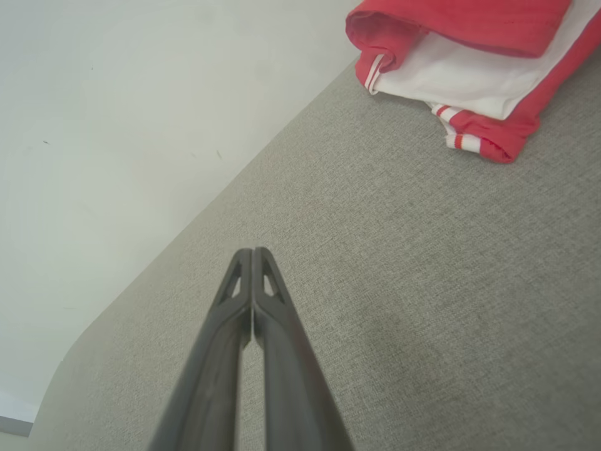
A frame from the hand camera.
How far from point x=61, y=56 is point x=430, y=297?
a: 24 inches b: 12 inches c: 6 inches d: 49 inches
a: 24 inches
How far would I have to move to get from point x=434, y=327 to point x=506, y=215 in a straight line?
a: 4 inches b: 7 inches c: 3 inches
c: 3 inches
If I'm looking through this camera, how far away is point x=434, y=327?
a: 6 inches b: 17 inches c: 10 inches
a: 6 inches
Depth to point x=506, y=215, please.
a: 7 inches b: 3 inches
a: 7 inches
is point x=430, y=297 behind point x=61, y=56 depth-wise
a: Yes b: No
b: No
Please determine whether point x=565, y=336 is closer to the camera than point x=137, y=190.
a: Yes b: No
a: Yes
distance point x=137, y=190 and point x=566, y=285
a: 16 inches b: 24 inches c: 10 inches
b: 24 inches
